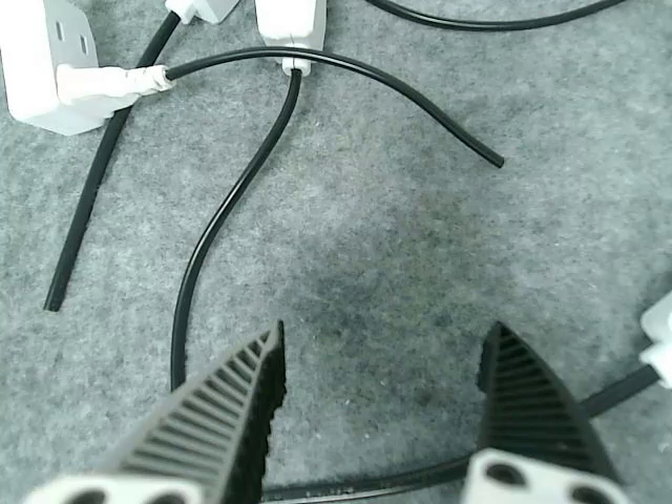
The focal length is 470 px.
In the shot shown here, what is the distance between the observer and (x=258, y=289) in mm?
170

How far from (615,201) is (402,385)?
0.309ft

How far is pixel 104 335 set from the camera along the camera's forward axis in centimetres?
17.5

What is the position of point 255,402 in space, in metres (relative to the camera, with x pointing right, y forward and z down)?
(-0.015, 0.094, 0.029)

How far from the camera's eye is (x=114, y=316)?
17.6 cm

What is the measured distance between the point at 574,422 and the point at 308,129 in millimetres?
135

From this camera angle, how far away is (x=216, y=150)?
7.31 inches

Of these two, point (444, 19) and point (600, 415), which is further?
point (444, 19)

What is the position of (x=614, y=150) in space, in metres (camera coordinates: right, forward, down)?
(0.097, 0.163, -0.035)

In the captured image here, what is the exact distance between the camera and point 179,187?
0.184m

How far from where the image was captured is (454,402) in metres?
0.151

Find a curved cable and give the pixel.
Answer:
[192,270]

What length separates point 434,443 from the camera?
0.149 meters

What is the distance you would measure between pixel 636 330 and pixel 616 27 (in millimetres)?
110

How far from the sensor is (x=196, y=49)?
0.655ft

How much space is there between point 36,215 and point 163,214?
0.180 ft

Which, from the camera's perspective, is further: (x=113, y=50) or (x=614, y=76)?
(x=113, y=50)
